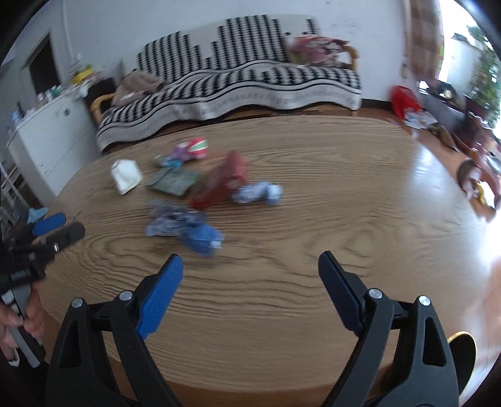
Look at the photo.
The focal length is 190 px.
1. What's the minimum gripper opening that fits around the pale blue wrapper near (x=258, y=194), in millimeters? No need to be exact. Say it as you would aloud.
twenty-five millimetres
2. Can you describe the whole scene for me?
A rounded wooden table fills most of the view, with a small group of crumpled wrappers and packets on it. Behind it is a sofa with a draped cover, with a white cabinet to the left and a curtain and plant to the right. Black and blue gripper jaws reach in from the bottom edge.
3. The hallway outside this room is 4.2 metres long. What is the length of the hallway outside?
4.2 metres
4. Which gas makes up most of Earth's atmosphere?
Nitrogen
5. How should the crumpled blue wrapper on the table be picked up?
Pinch it gently by a raised fold, since it looks light and flimsy.
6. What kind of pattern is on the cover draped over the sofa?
Black and white stripes
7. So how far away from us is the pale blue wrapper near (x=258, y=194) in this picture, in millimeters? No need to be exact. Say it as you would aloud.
two hundred fifty-five millimetres
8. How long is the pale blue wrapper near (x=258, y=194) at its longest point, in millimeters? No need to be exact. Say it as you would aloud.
sixty-three millimetres
